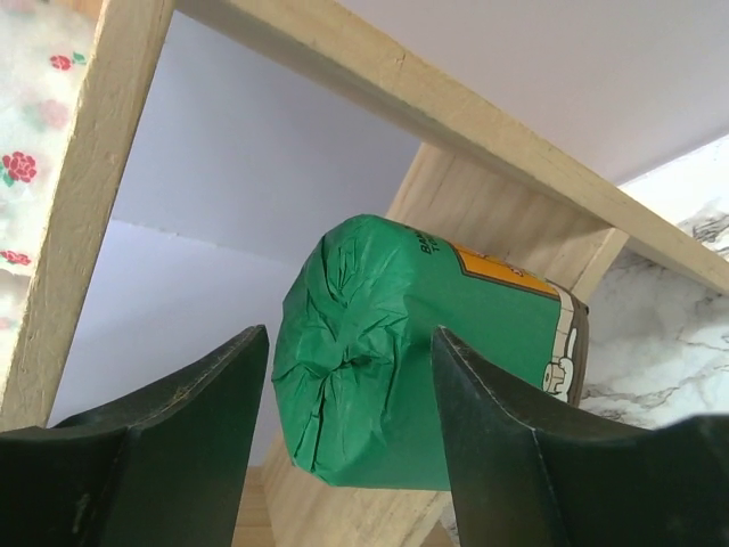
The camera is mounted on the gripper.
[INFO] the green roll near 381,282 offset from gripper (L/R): right 1.2 centimeters
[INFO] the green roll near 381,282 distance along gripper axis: 2.7 centimeters
